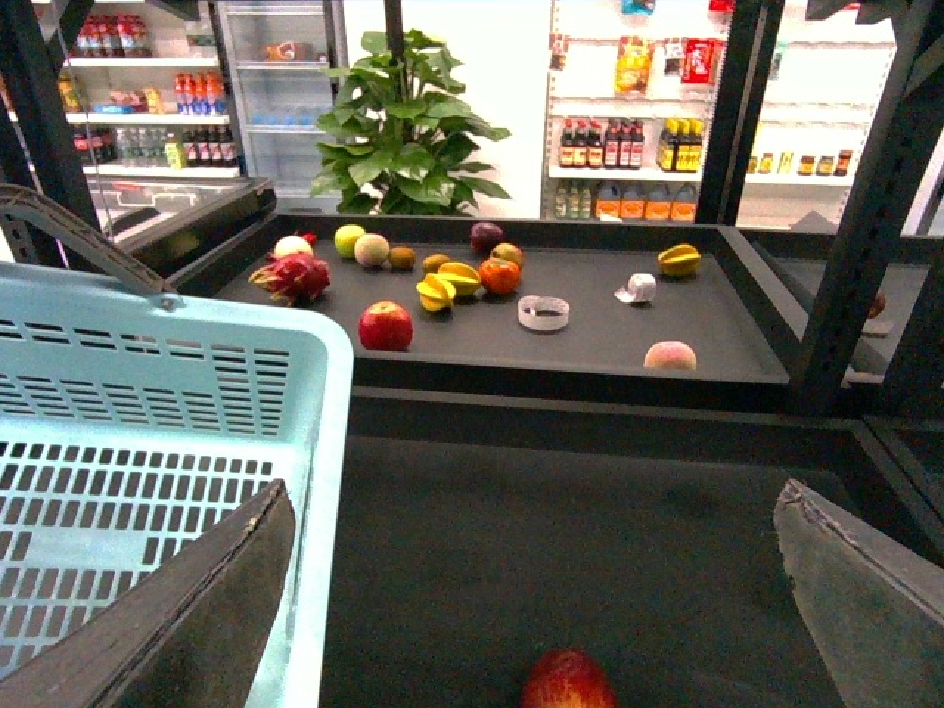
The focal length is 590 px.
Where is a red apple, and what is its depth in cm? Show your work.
Position in the image: (384, 325)
Edges: (359, 325), (413, 325)
Apparent size = 413 - 359 = 54 px
True size: about 9.6 cm
Depth = focal length * true size / apparent size = 590 * 9.6 / 54 = 104.9 cm
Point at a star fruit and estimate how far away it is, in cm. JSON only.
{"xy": [680, 260], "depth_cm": 136.2}
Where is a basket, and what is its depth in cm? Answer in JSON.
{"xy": [148, 444], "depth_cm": 50.2}
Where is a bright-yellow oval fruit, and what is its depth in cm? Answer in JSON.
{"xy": [456, 276], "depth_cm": 124.3}
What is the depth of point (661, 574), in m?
0.65
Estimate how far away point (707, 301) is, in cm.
126.2
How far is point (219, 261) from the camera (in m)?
1.31
